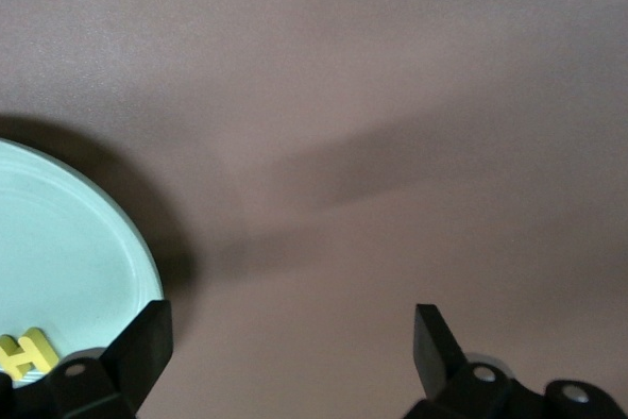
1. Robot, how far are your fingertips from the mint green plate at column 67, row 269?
Around 16.9 centimeters.
